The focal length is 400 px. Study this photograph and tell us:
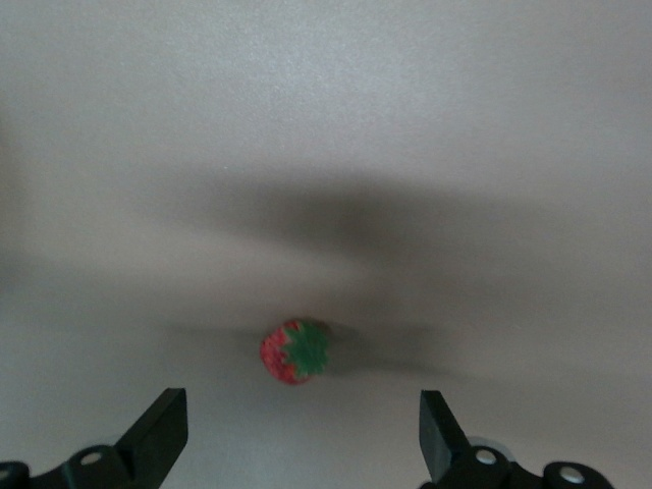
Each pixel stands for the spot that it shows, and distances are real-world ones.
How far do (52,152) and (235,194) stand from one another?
94 mm

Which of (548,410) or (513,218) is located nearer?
(513,218)

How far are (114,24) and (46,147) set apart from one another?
2.74 inches

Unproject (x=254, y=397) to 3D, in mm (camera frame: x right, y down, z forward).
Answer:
(-44, 88, 233)

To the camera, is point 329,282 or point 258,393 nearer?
point 329,282

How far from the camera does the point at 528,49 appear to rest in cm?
17.8

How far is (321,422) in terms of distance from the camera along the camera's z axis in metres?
0.236

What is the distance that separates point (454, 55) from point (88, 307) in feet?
0.759

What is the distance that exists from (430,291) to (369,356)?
1.98 inches

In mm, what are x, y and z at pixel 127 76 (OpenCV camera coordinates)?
(-96, -82, 186)

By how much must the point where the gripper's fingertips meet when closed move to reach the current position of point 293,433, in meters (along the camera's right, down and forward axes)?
(-0.011, 0.050, 0.075)

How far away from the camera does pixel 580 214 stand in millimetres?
198

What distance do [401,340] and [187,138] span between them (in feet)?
0.508

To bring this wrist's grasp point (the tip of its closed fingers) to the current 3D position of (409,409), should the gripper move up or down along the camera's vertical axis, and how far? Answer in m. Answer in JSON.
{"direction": "down", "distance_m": 0.032}

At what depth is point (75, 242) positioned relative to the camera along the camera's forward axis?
0.687ft

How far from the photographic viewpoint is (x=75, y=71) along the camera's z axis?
186 millimetres

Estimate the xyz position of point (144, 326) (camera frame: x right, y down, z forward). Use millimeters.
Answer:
(-104, 44, 222)

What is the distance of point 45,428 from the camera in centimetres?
24.3

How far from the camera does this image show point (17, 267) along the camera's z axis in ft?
0.702

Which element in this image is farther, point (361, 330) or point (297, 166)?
point (361, 330)

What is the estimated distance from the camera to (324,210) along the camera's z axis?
0.201 meters

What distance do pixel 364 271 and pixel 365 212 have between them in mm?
32

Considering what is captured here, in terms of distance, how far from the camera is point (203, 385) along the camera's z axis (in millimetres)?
231

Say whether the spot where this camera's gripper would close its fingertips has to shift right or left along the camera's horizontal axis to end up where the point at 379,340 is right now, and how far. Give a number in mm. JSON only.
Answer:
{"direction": "right", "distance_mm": 38}

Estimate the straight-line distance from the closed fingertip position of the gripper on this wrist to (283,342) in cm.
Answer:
4.4
